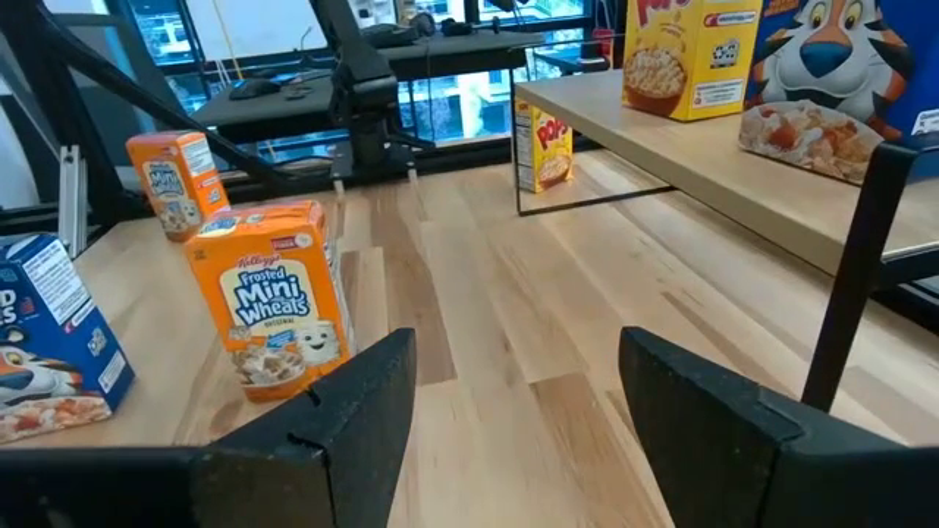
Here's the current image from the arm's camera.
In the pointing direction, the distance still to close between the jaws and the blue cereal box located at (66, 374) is 6.1 in.
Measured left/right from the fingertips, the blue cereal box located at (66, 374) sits 10.6 in left.
